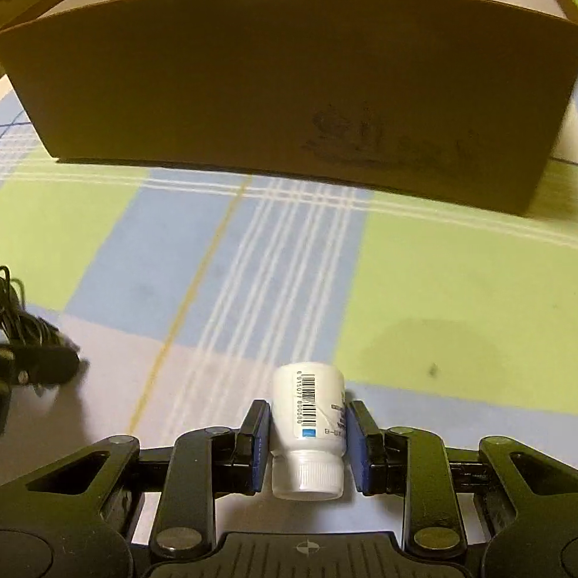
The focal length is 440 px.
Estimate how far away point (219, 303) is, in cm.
21.1
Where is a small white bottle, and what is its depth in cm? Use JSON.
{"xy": [306, 437], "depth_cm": 12.7}
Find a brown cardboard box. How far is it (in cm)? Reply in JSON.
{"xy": [407, 55], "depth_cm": 16.7}
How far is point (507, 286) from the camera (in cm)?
20.3
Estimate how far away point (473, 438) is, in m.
0.165
